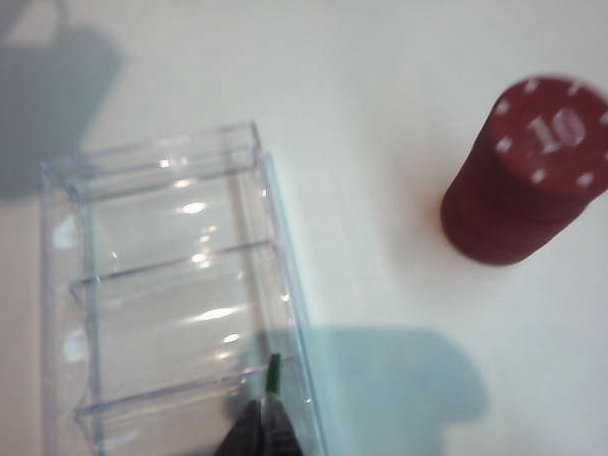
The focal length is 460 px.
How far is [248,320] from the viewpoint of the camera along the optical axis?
16.3 cm

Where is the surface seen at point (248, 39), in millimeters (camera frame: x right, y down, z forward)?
(-26, -87, 211)

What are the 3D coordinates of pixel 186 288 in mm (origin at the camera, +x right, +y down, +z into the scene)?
(-43, 22, 167)

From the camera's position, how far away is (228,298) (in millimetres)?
166

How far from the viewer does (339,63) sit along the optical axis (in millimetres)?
205

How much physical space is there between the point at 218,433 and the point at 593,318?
135 millimetres

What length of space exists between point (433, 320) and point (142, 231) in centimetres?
11.3

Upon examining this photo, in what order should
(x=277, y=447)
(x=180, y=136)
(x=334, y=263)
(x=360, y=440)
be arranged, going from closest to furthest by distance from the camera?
1. (x=277, y=447)
2. (x=360, y=440)
3. (x=334, y=263)
4. (x=180, y=136)

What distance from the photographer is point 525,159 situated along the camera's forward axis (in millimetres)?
123

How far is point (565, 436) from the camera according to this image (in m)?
0.148

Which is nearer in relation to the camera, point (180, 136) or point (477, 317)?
point (477, 317)

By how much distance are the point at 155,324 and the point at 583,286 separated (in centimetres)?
15.4

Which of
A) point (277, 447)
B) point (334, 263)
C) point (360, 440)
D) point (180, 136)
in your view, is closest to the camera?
point (277, 447)

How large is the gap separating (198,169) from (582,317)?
153mm

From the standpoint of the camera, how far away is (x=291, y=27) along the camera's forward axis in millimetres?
213

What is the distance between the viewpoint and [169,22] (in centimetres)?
21.5

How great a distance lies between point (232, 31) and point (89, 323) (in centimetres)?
14.1

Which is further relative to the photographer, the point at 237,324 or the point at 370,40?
the point at 370,40

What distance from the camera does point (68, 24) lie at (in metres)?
0.215

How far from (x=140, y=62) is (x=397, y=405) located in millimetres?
177

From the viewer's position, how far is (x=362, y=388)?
0.154 m

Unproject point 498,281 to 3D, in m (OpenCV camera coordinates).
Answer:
(0.071, 0.019, 0.167)

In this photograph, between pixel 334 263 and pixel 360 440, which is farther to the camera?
pixel 334 263
